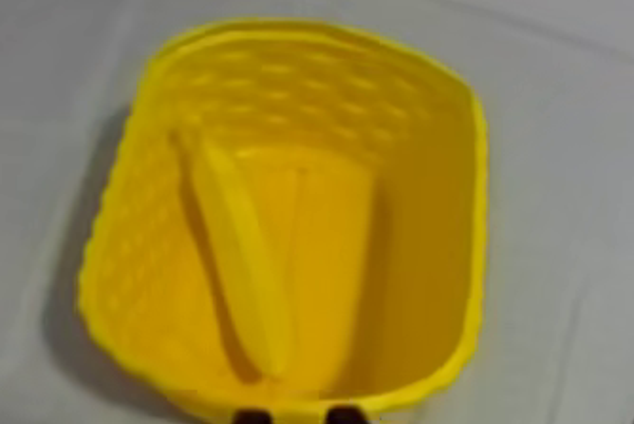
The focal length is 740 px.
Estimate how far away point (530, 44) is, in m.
0.615
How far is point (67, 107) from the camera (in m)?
0.529
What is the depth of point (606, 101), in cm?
59.7
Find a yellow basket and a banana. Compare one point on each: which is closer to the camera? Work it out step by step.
Yellow basket: pixel (448, 219), depth ~ 40.7 cm
Banana: pixel (245, 267), depth ~ 45.9 cm
Compare the depths: 40.7 < 45.9
Answer: yellow basket
